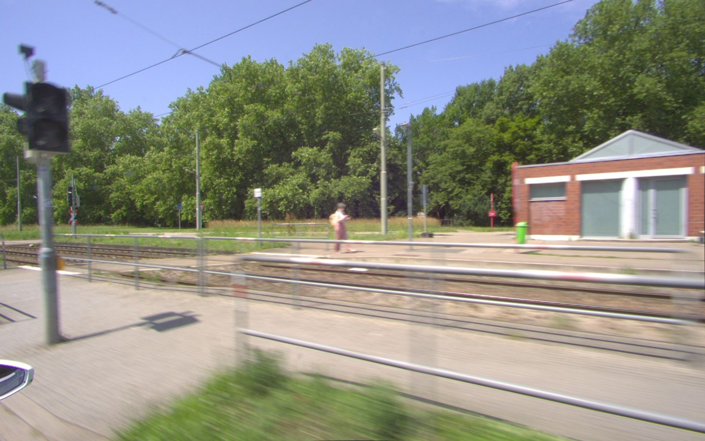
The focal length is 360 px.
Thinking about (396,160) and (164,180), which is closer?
(396,160)

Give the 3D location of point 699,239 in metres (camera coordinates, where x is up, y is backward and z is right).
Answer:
(-0.45, -13.51, 13.00)

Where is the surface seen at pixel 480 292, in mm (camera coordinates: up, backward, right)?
(-1232, -7106, 2510)

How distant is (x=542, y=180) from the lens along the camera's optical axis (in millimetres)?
16222

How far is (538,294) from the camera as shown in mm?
6724

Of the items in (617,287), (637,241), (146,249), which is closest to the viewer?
(617,287)

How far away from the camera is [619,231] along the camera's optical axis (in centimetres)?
1499

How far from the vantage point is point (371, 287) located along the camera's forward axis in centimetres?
738

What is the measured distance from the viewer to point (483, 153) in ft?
141

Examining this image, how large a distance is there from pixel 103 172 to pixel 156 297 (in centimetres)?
7064

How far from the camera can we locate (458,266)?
32.9ft

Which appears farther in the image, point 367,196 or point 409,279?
point 367,196

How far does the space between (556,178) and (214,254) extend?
14916 millimetres

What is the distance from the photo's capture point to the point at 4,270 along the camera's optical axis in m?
10.2

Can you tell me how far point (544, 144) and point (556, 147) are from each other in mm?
1123

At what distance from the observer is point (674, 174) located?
1384cm

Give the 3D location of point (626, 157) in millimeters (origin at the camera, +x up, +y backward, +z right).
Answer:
(2754, -14767, 11213)

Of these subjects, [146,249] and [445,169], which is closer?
[146,249]

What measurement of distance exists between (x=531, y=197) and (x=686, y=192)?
5.38m

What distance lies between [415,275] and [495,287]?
2.41 meters

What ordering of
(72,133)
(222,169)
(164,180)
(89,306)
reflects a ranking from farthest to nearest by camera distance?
(164,180), (222,169), (89,306), (72,133)

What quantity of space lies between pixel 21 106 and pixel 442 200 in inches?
1546

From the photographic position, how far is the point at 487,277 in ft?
29.1
